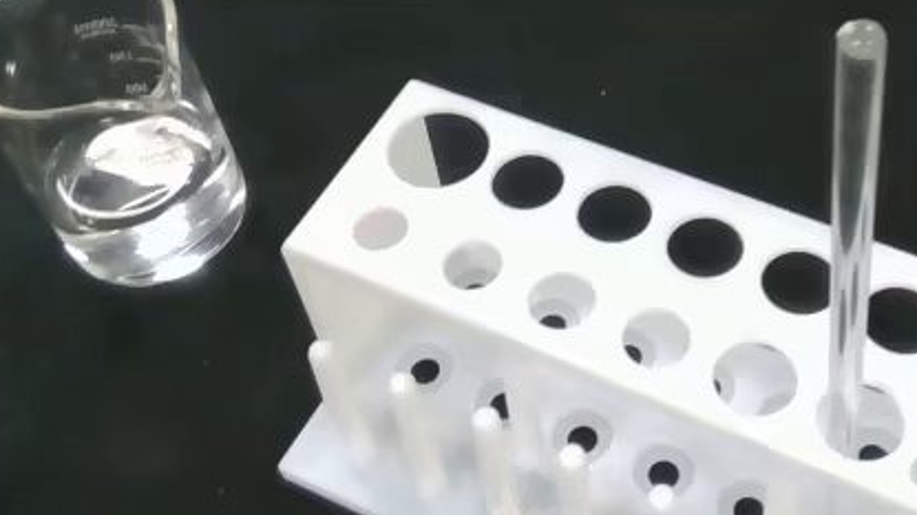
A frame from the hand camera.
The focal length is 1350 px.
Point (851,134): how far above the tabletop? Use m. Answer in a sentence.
Measured up from the tabletop, point (851,134) is at 0.226 m.
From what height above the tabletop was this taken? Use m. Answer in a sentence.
The camera is 0.405 m above the tabletop.
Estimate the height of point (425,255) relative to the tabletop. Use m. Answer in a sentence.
Point (425,255) is 0.089 m above the tabletop.
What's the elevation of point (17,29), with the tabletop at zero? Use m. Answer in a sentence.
Point (17,29) is 0.087 m above the tabletop.
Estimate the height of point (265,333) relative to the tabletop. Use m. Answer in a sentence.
Measured up from the tabletop, point (265,333) is at 0.000 m.
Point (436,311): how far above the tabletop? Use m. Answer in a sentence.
Point (436,311) is 0.087 m above the tabletop.
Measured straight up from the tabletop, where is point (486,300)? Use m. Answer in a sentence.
Measured up from the tabletop, point (486,300) is at 0.089 m.
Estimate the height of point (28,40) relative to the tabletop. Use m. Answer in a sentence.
Point (28,40) is 0.081 m above the tabletop.
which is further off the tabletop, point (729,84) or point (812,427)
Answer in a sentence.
Of point (729,84) and point (812,427), point (812,427) is higher.
